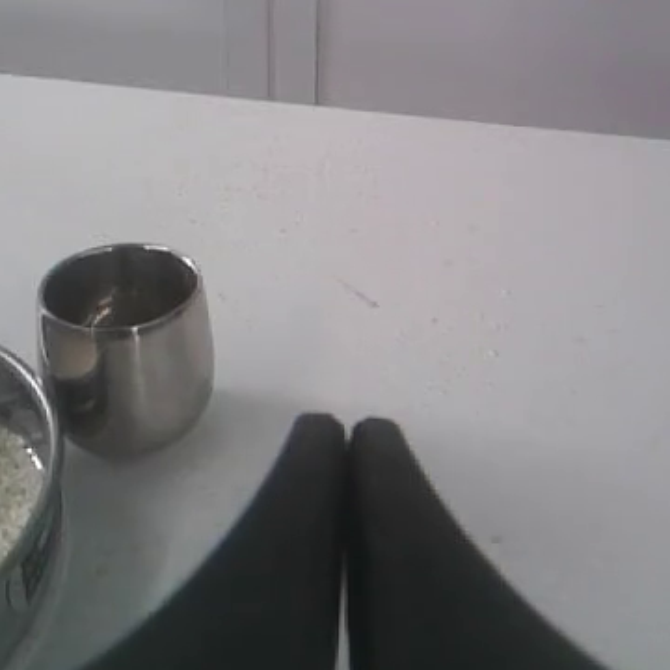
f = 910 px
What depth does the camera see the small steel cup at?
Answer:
38.3cm
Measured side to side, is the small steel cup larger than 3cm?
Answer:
yes
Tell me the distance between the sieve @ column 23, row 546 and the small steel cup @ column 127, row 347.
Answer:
9.4cm
